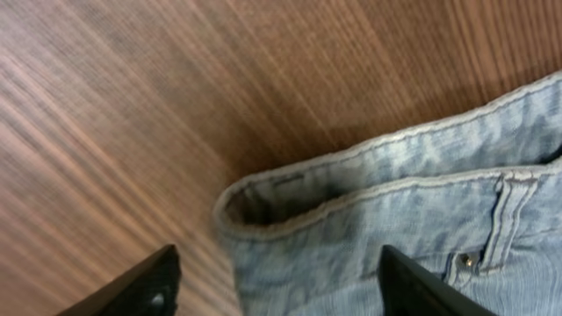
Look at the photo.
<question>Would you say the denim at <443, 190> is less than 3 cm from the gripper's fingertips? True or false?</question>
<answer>false</answer>
